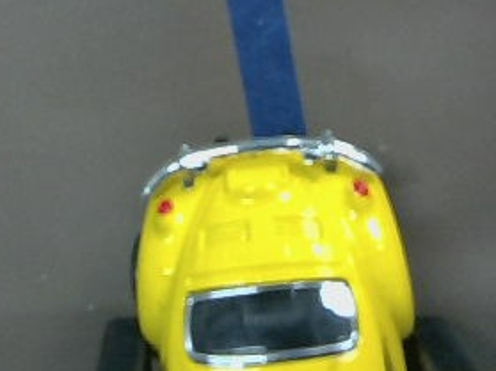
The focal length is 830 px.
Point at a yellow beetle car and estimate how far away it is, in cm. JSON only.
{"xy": [272, 270], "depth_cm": 12.9}
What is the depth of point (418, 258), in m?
0.154
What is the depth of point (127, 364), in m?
0.133
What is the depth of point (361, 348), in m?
0.125
